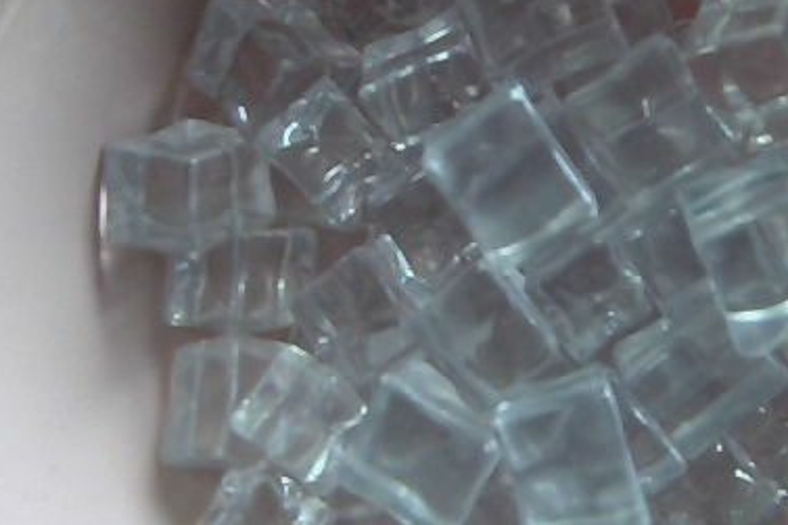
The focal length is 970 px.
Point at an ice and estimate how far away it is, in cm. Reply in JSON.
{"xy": [421, 454], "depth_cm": 17.6}
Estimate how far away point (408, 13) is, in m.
0.187
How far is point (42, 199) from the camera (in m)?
0.163
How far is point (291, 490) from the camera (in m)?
0.186
